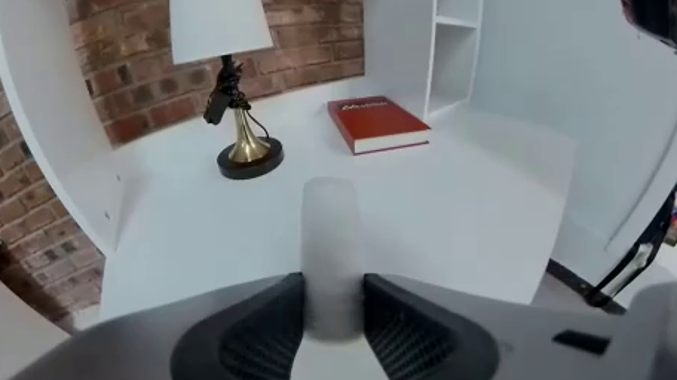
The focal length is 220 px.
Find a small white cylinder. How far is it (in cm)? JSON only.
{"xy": [328, 202], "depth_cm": 12.1}
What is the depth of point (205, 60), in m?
0.474
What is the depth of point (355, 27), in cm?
67.6
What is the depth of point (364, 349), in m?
0.161
